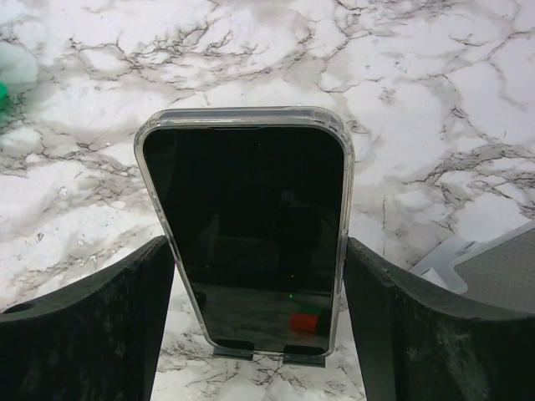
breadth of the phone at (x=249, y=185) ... 7.4 centimetres
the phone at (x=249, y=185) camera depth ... 11.6 centimetres
